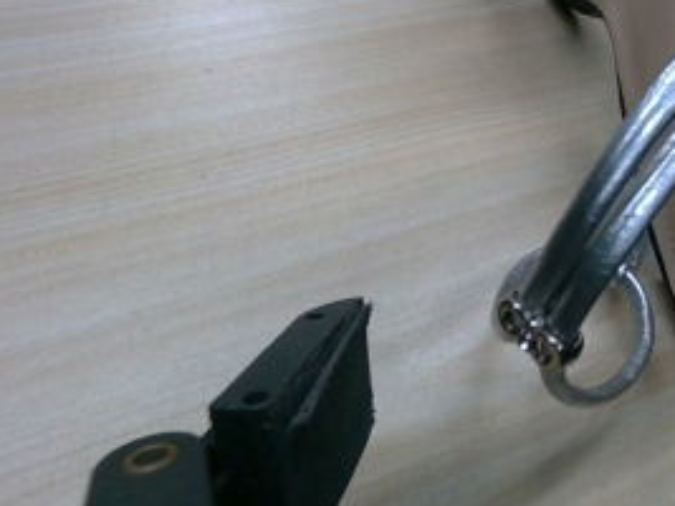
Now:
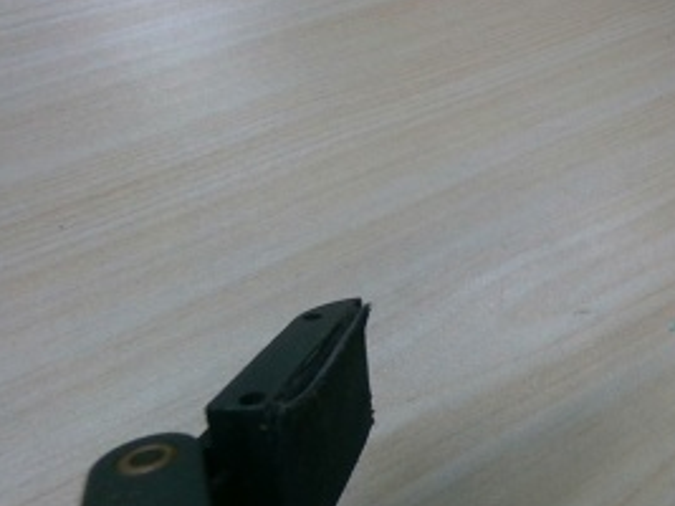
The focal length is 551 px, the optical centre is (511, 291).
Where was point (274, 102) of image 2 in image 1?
[399, 84]
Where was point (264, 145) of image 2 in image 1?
[388, 121]
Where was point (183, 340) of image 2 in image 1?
[304, 286]
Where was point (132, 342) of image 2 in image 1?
[258, 280]
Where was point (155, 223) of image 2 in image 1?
[286, 176]
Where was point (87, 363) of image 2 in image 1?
[217, 292]
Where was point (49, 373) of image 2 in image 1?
[183, 295]
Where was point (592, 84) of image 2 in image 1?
out of view
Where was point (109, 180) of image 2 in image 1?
[247, 131]
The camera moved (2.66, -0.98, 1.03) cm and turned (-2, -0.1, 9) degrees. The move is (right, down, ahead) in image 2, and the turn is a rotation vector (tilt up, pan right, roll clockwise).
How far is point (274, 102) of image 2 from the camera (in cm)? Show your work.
In image 1: (399, 84)
Lens distortion: small
Corrected for the turn = (399, 84) rotated by (2, 0.1, -9) degrees = (366, 82)
Shift in x = 366 - 274 = 92 px
Pixels from centre = 366 - 511 = -145 px
Depth = (focal length * move right - pixels from centre * move ahead) / shift = (551 * 2.66 - (-145) * 1.03) / 92 = (1465.66 - (-149.35)) / 92 = 1615.01 / 92 = 17.6 cm
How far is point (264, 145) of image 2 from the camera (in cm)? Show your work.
In image 1: (388, 121)
Lens distortion: small
Corrected for the turn = (388, 121) rotated by (2, 0.1, -9) degrees = (361, 121)
Shift in x = 361 - 264 = 97 px
Pixels from centre = 361 - 511 = -150 px
Depth = (focal length * move right - pixels from centre * move ahead) / shift = (551 * 2.66 - (-150) * 1.03) / 97 = (1465.66 - (-154.5)) / 97 = 1620.16 / 97 = 16.7 cm
